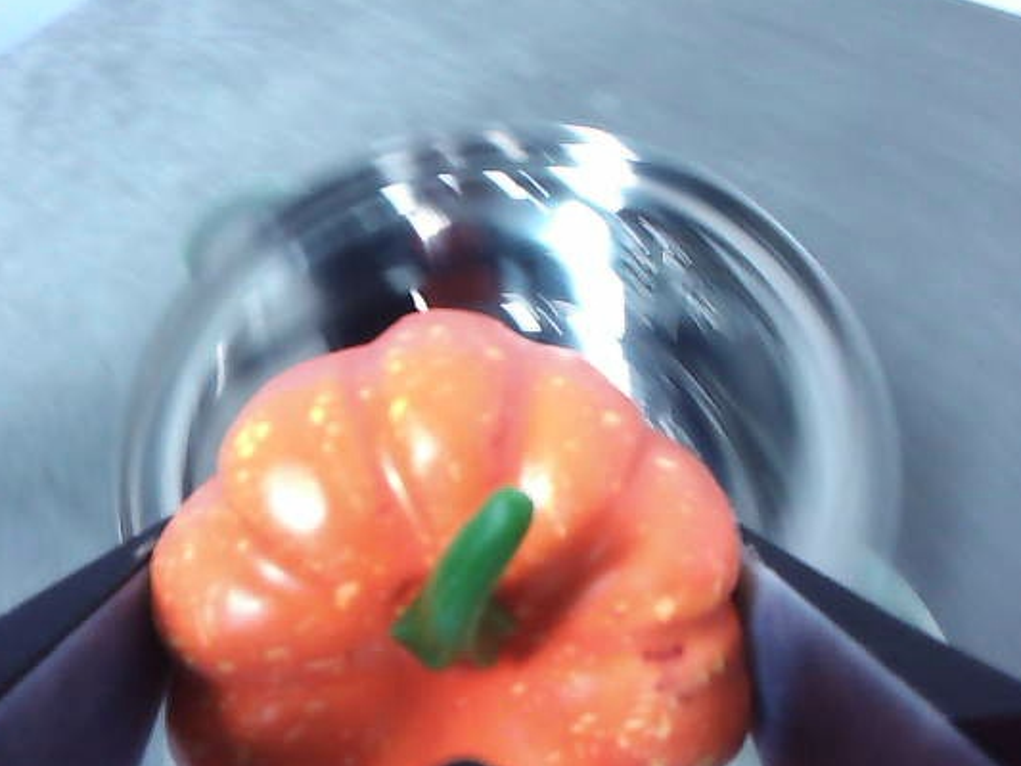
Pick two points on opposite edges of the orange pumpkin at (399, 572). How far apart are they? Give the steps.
Physical span ≈ 6.4 cm
Edge pixels: (152, 572), (736, 572)
Span in the image = 736 - 152 = 584 px
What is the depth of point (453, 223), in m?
0.346
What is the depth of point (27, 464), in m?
0.456
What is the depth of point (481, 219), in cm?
34.3
